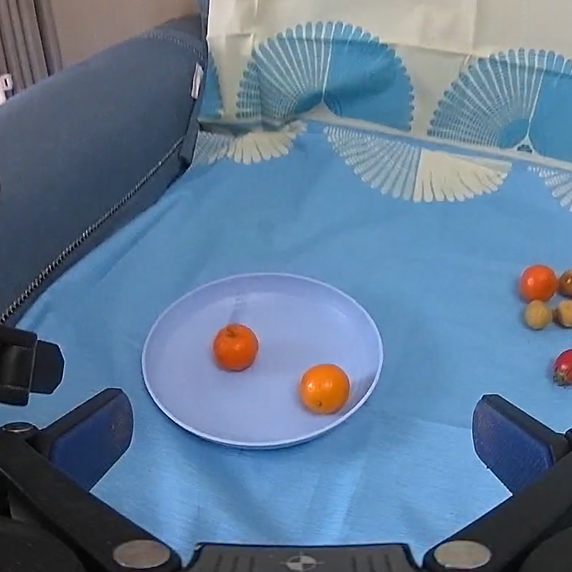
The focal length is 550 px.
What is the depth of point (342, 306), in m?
0.47
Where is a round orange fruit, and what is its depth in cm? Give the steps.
Pixel: (323, 390)
Opposite edges: (298, 389), (349, 389)
Apparent size = 349 - 298 = 51 px
Actual size ≈ 3.6 cm
Distance from the camera = focal length * actual size / apparent size = 550 * 3.6 / 51 = 38.8 cm
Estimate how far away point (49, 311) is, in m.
0.46
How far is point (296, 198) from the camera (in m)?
0.63
